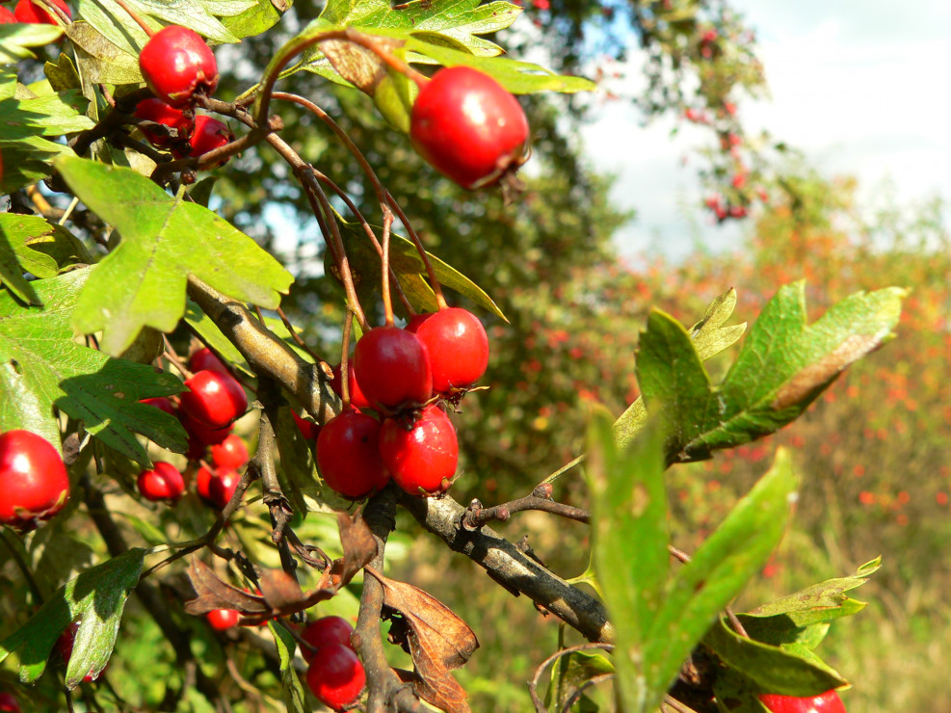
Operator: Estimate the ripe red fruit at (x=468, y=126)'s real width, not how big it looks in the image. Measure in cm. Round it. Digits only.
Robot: 1
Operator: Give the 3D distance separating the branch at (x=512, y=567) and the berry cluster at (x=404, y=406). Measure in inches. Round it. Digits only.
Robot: 1
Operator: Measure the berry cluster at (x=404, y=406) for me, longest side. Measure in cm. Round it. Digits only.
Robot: 3
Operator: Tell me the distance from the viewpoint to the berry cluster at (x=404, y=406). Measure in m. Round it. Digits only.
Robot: 0.12
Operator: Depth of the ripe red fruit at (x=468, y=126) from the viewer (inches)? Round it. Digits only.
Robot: 4
